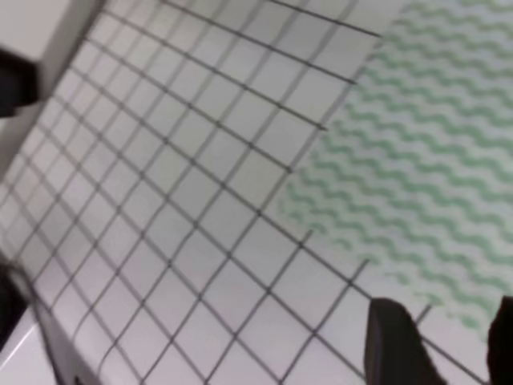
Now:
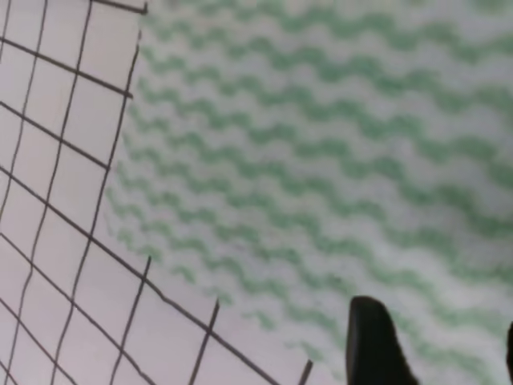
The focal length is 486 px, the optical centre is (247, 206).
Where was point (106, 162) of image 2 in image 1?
[289, 166]
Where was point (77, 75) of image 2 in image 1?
[280, 108]
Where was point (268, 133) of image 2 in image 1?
[431, 167]
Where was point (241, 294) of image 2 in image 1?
[388, 261]
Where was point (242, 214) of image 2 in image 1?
[400, 212]
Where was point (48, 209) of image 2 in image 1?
[224, 190]
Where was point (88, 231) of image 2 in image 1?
[258, 209]
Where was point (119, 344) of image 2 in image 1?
[267, 286]
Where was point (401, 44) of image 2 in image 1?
out of view
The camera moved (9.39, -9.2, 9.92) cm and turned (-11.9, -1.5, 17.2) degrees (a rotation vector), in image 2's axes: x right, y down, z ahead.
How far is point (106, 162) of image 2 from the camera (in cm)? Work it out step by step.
In image 1: (289, 166)
Lens distortion: small
Without the rotation = (289, 166) rotated by (11.9, 1.5, -17.2) degrees = (274, 49)
Shift in x = 274 - 106 = 168 px
Pixels from centre = 274 - 247 = 27 px
Depth = (focal length × move right - pixels from centre × move ahead) / shift = (486 × 9.39 - 27 × 9.92) / 168 = (4563.54 - 267.84) / 168 = 4295.7 / 168 = 25.6 cm
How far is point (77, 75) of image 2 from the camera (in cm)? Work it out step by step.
In image 1: (280, 108)
Lens distortion: small
Without the rotation = (280, 108) rotated by (11.9, 1.5, -17.2) degrees = (247, -10)
Shift in x = 247 - 77 = 170 px
Pixels from centre = 247 - 247 = 0 px
Depth = (focal length × move right - pixels from centre × move ahead) / shift = (486 × 9.39 - 0 × 9.92) / 170 = (4563.54 - 0) / 170 = 4563.54 / 170 = 26.8 cm
